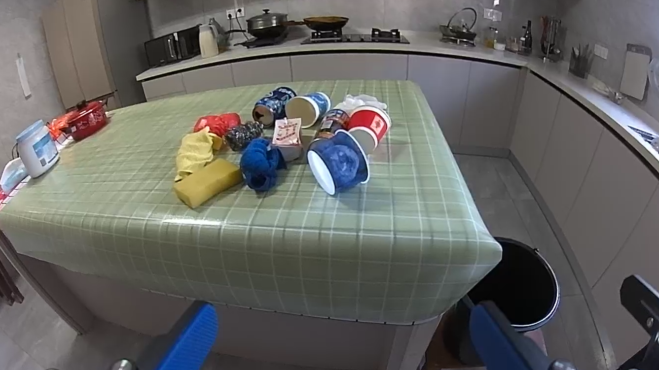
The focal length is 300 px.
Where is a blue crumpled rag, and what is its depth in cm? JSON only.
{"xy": [261, 162], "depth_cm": 43.6}
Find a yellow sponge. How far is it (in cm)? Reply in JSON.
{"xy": [206, 187], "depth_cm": 41.4}
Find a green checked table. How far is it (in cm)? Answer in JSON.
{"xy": [260, 241], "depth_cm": 37.0}
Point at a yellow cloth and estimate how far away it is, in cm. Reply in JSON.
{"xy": [195, 148], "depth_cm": 49.3}
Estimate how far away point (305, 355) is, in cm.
99.7
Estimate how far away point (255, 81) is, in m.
1.888
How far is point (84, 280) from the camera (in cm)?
93.5
